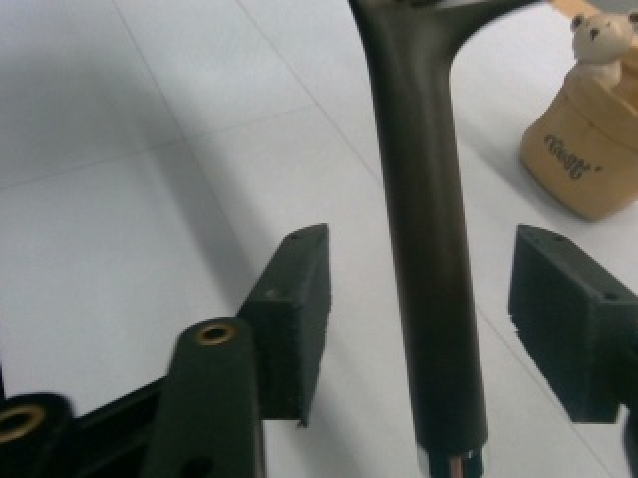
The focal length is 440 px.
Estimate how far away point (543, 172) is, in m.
0.273
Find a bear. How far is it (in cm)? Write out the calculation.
Location: (605, 30)
Endpoints: (573, 30), (628, 48)
Size in the image = √((628 − 573)² + (48 − 30)²) = 58 px
Real size ≈ 2.9 cm
Distance = focal length × real size ÷ size in the image = 440 × 2.9 ÷ 58 = 22.0 cm
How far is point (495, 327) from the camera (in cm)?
22.1
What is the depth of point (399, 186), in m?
0.089
